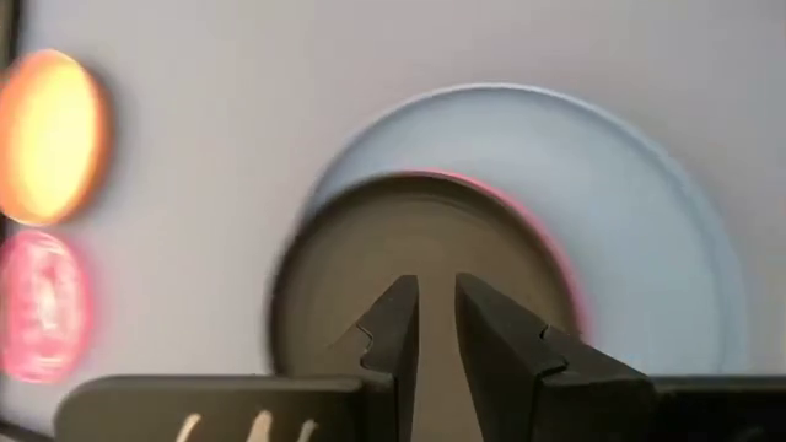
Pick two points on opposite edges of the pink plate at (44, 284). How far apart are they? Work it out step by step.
Physical span ≈ 16.1 cm
Edge pixels: (45, 233), (47, 382)
Span in pixels = √((47 − 45)² + (382 − 233)²) = 149 px
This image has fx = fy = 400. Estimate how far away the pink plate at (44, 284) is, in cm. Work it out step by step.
Distance from the camera = focal length × physical span / span in pixels = 400 × 16.1 / 149 = 43.2 cm
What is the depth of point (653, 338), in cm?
19.7
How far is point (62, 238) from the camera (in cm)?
42.7
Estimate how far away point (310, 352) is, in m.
0.27
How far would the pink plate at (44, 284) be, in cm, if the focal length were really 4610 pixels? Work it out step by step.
Distance from the camera = focal length × physical span / span in pixels = 4610 × 16.1 / 149 = 498.1 cm
